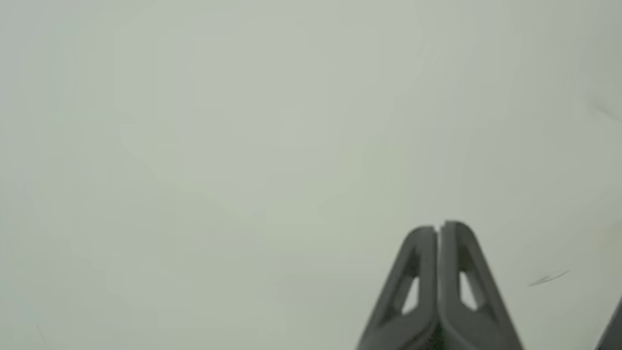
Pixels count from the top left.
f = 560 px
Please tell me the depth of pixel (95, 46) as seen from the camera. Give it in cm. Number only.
55.3
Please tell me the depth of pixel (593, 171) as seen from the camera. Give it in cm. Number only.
59.2
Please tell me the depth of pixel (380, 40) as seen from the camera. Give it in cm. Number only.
53.3
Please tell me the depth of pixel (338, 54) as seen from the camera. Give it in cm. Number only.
54.4
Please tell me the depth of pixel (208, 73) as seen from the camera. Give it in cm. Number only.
56.2
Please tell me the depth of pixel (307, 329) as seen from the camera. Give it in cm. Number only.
73.9
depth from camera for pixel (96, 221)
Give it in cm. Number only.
65.7
